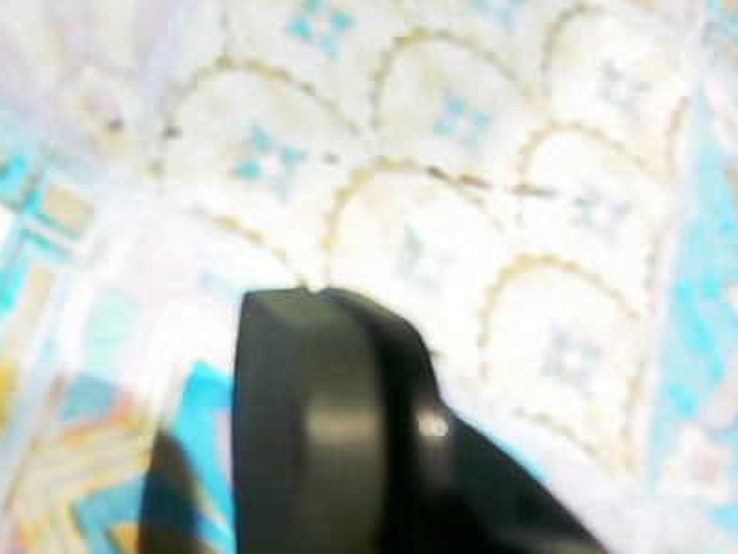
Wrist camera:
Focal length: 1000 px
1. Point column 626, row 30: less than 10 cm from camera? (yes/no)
no
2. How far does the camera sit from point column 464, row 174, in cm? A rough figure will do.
20 cm
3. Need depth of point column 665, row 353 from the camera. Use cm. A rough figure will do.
21 cm
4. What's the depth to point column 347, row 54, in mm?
195 mm
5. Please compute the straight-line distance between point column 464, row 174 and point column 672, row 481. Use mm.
68 mm
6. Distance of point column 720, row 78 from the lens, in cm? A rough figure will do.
25 cm
